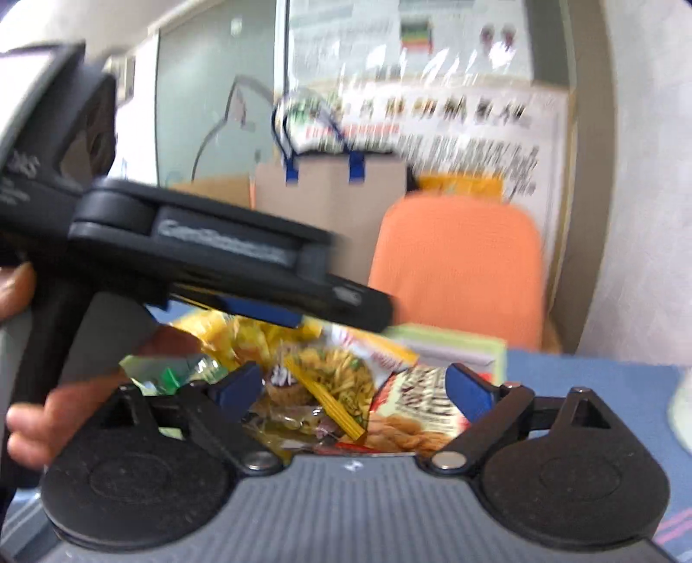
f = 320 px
**Question:** Distance of point (386, 261) from the lens? In centimetres, please.
**Answer:** Approx. 67.4cm.

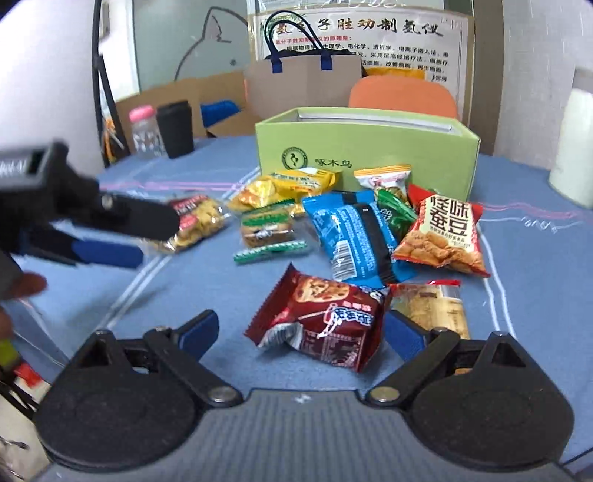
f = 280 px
**Question:** Distance of point (422, 379) from the lens? In centimetres, please.
**Answer:** Approx. 6.2cm.

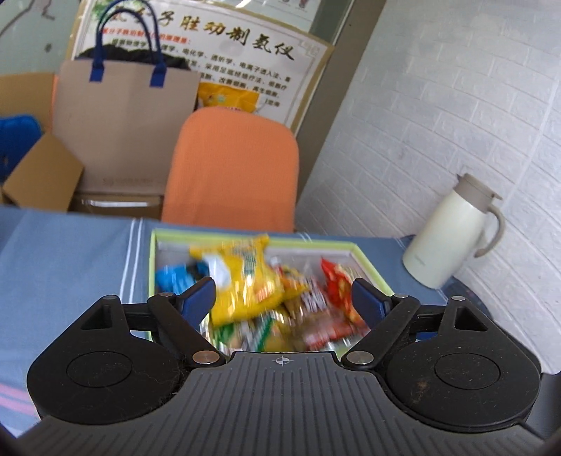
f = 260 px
**Question:** Distance of point (265, 297) from the lens? In centimetres, please.
**Answer:** Approx. 22.2cm.

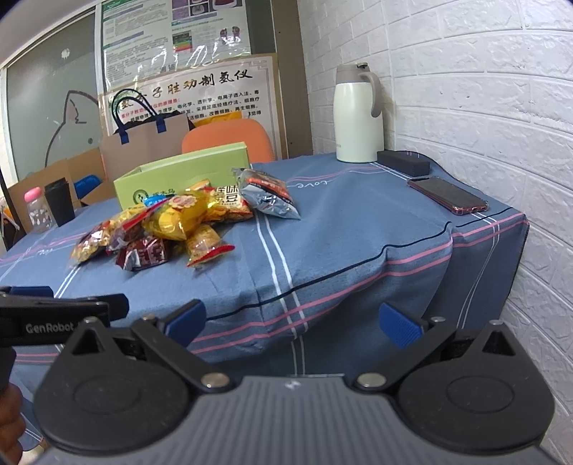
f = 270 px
**Question:** Distance of point (261, 205) from the lens? In centimetres, please.
**Answer:** Approx. 36.0cm.

